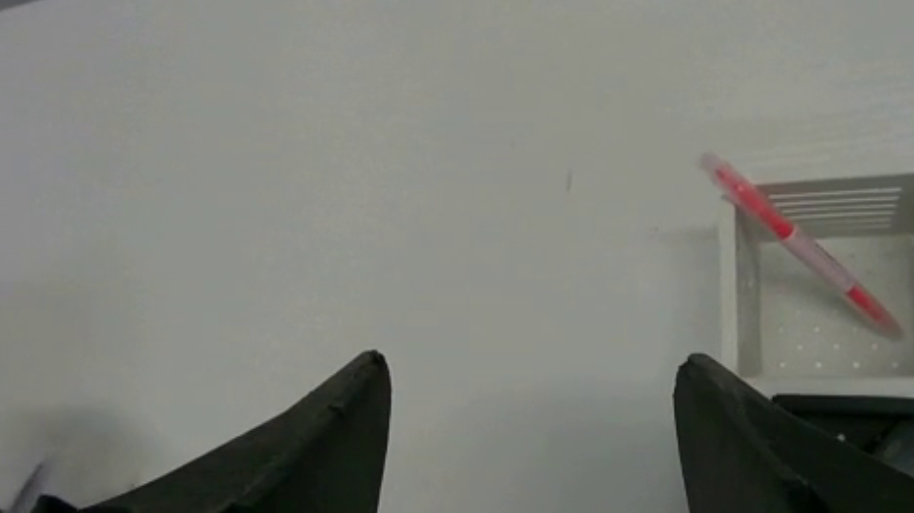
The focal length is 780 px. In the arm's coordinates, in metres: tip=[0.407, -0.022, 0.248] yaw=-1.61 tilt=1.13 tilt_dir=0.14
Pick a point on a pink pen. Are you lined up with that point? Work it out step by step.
Pink pen: pixel (726, 177)
Spot straight below the gripper: (721, 416)
Error right in the picture ~ 0.023 m
Error up in the picture ~ 0.086 m
Picture right, in the arm's axes = (cos(yaw), sin(yaw)) = (cos(-1.61), sin(-1.61)) = (-0.039, -0.999)
Picture up, in the arm's axes = (-sin(yaw), cos(yaw)) = (0.999, -0.039)
Move = error right * picture right + error up * picture up = 0.023 * (-0.039, -0.999) + 0.086 * (0.999, -0.039) = (0.085, -0.026) m
Goal = tip + move = (0.407, -0.022) + (0.085, -0.026) = (0.492, -0.048) m
Distance to move = sqrt(0.085**2 + (-0.026)**2) = 0.089 m
Lined up (within 0.02 m)? 0.089 >= 0.02, so no
